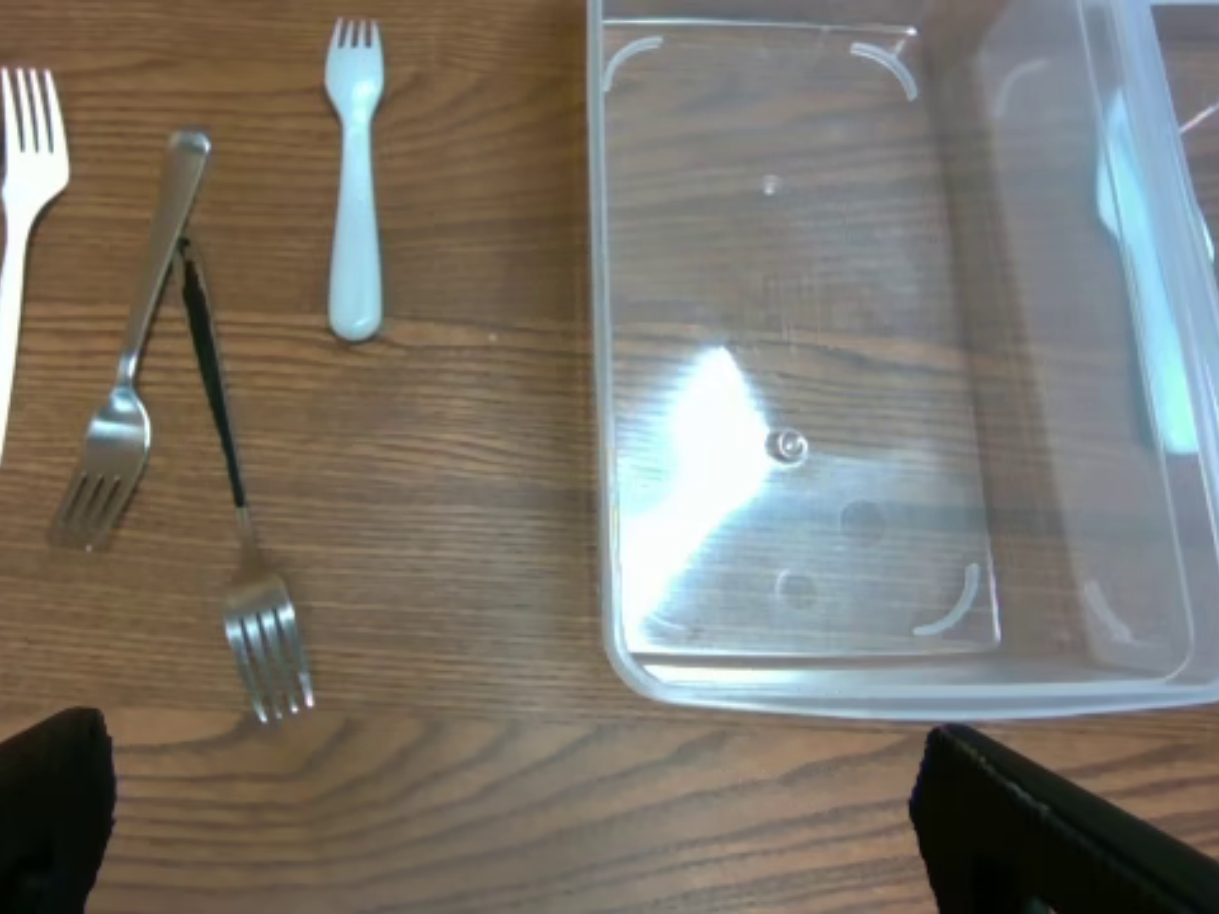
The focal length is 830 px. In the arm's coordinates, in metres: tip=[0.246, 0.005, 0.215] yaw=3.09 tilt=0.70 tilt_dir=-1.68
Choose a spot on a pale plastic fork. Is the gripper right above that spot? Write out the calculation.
Pale plastic fork: at (359, 176)
Spot straight below the gripper: (487, 692)
Offset right in the image ≈ -0.059 m
Offset up in the image ≈ 0.215 m
Image right, in the arm's axes = (cos(yaw), sin(yaw)) = (cos(3.09), sin(3.09)) = (-0.999, 0.052)
Image up, in the arm's axes = (-sin(yaw), cos(yaw)) = (-0.052, -0.999)
Move = offset right · image right + offset up · image up = -0.059 · (-0.999, 0.052) + 0.215 · (-0.052, -0.999) = (0.048, -0.218) m
Target = tip + move = (0.246, 0.005) + (0.048, -0.218) = (0.294, -0.213) m
Distance to move = √(0.048² + (-0.218)²) = 0.223 m
Lined up (within 0.02 m)? 0.223 ≥ 0.02, so no
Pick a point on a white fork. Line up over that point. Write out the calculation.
White fork: at (8, 255)
Spot straight below the gripper: (487, 692)
Offset right in the image ≈ -0.204 m
Offset up in the image ≈ 0.174 m
Image right, in the arm's axes = (cos(yaw), sin(yaw)) = (cos(3.09), sin(3.09)) = (-0.999, 0.052)
Image up, in the arm's axes = (-sin(yaw), cos(yaw)) = (-0.052, -0.999)
Move = offset right · image right + offset up · image up = -0.204 · (-0.999, 0.052) + 0.174 · (-0.052, -0.999) = (0.195, -0.184) m
Target = tip + move = (0.246, 0.005) + (0.195, -0.184) = (0.441, -0.179) m
Distance to move = √(0.195² + (-0.184)²) = 0.268 m
Lined up to begin with (within 0.02 m)? 0.268 ≥ 0.02, so no
